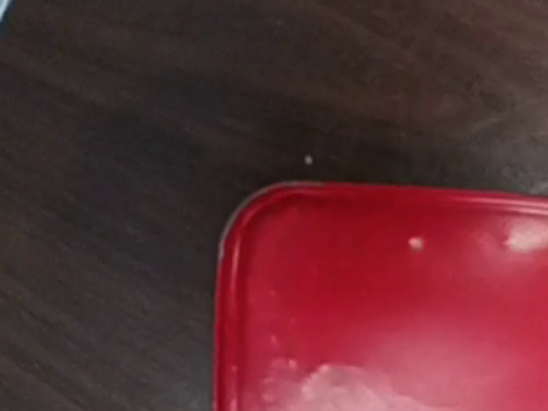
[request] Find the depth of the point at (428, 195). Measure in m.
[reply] 0.180
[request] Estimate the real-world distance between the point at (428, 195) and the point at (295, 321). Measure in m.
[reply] 0.057
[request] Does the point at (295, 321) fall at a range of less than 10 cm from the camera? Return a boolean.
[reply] false
